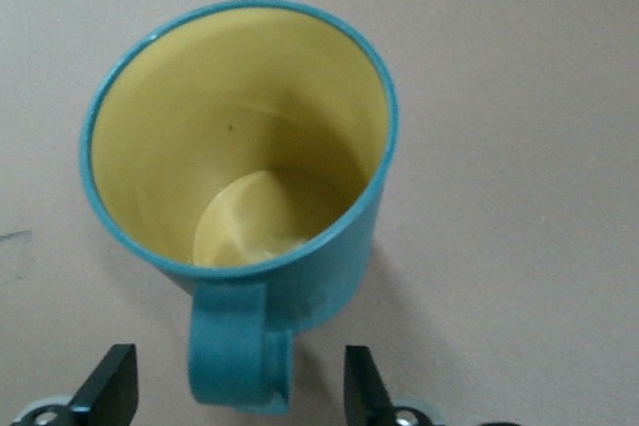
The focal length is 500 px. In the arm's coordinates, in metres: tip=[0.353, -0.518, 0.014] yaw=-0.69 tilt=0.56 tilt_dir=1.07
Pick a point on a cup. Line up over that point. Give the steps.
Cup: pixel (236, 148)
Spot straight below the gripper: (239, 384)
Gap right in the image ≈ -0.003 m
Gap up in the image ≈ 0.093 m
Image right, in the arm's axes = (cos(yaw), sin(yaw)) = (cos(-0.69), sin(-0.69)) = (0.771, -0.637)
Image up, in the arm's axes = (-sin(yaw), cos(yaw)) = (0.637, 0.771)
Move = gap right * image right + gap up * image up = -0.003 * (0.771, -0.637) + 0.093 * (0.637, 0.771) = (0.057, 0.074) m
New position = tip + move = (0.353, -0.518) + (0.057, 0.074) = (0.410, -0.444) m
Distance to move = sqrt(0.057^2 + 0.074^2) = 0.093 m
Lined up already (within 0.02 m)? 0.093 >= 0.02, so no
